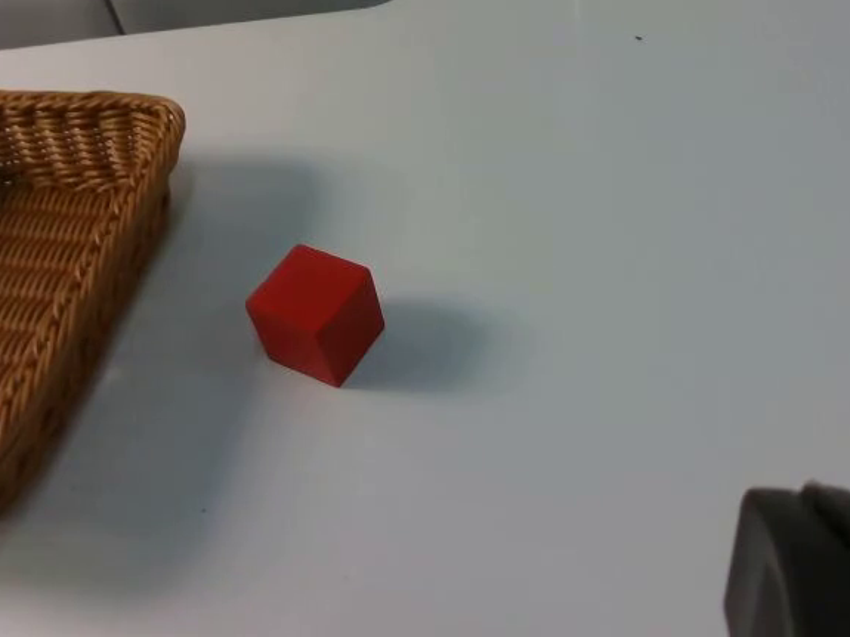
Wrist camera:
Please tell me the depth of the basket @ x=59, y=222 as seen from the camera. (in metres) 0.593 metres
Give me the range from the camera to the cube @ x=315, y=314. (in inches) 18.4 inches
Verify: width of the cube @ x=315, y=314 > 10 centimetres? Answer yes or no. no
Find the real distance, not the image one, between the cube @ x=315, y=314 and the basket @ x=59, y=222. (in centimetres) 23.2 centimetres
